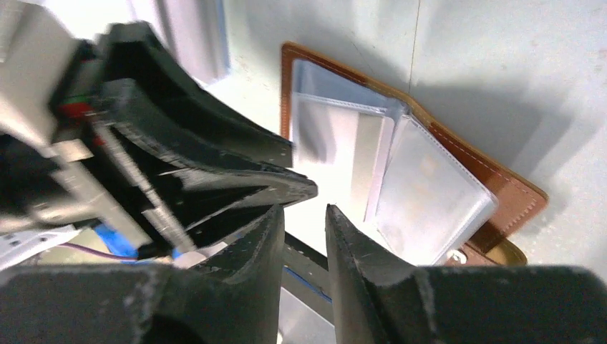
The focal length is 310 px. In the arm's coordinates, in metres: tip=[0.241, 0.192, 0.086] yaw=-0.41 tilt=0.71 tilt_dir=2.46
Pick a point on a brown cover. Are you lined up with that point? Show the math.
Brown cover: at (521, 197)
Going straight down, the gripper lands at: (371, 150)
Gap right in the image ≈ 0.078 m
Gap up in the image ≈ 0.008 m, ignoring height (the point only appears below the landing spot because of the viewpoint)
Image right, in the arm's axes = (cos(yaw), sin(yaw)) = (cos(-0.41), sin(-0.41)) = (0.917, -0.399)
Image up, in the arm's axes = (-sin(yaw), cos(yaw)) = (0.399, 0.917)
Move = gap right × image right + gap up × image up = 0.078 × (0.917, -0.399) + 0.008 × (0.399, 0.917) = (0.075, -0.024) m
Goal = tip + move = (0.241, 0.192) + (0.075, -0.024) = (0.316, 0.168) m
Length of the move = √(0.075² + (-0.024)²) = 0.079 m
Lined up (within 0.02 m)? 0.079 ≥ 0.02, so no
